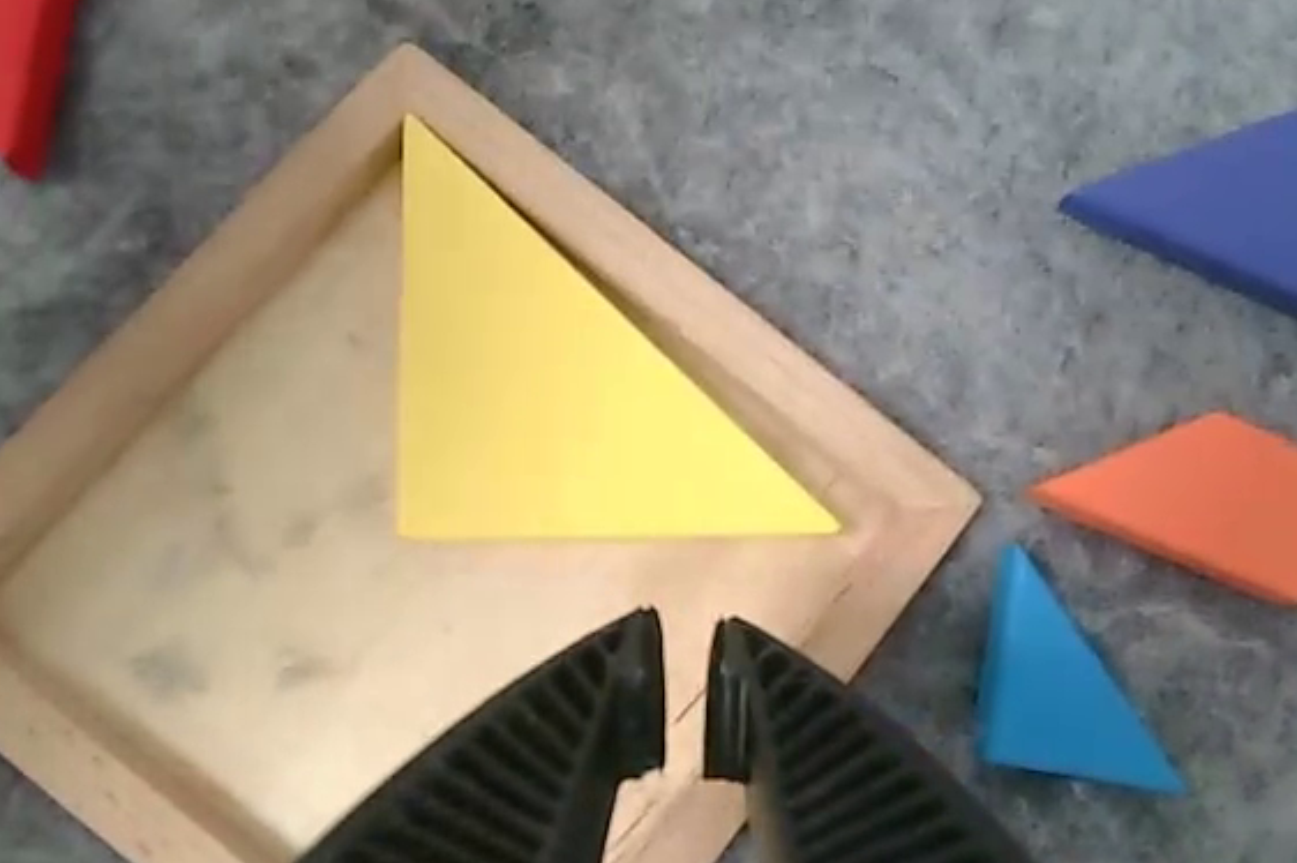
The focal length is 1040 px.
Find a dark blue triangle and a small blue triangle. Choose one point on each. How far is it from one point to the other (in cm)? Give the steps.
Dark blue triangle: pixel (1256, 229), depth ≈ 18.1 cm
Small blue triangle: pixel (1060, 674), depth ≈ 16.5 cm
Offset across the image ≈ 8.4 cm
Depth offset = 18.1 - 16.5 = 1.6 cm
Straight-line distance = √(offset across the image² + depth offset²) = √(8.4² + 1.6²) = 8.6 cm
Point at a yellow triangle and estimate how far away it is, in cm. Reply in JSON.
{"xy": [552, 388], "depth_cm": 16.3}
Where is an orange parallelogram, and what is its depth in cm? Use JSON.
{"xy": [1256, 506], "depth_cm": 17.2}
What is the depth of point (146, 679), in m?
0.159
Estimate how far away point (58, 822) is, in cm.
15.6
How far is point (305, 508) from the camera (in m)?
0.165
